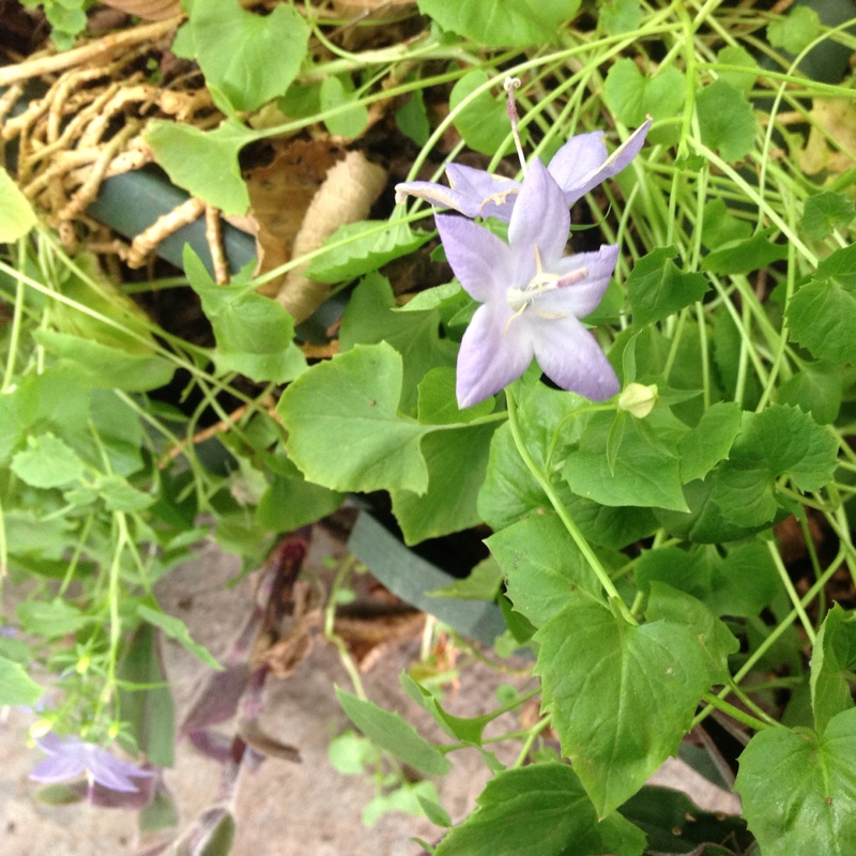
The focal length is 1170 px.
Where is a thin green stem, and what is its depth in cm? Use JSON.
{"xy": [563, 510], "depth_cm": 23.2}
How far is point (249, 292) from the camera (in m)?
0.276
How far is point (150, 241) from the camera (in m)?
0.303
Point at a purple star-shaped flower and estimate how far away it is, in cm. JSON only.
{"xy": [504, 192], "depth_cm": 21.7}
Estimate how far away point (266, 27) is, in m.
0.288
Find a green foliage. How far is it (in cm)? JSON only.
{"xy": [610, 681], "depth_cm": 21.6}
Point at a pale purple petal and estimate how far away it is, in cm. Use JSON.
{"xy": [465, 192], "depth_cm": 21.8}
